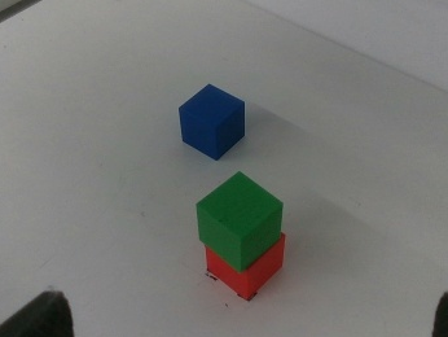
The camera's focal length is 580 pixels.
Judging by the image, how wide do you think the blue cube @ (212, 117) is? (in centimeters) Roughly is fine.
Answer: 7cm
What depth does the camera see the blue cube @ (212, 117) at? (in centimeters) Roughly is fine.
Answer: 59cm
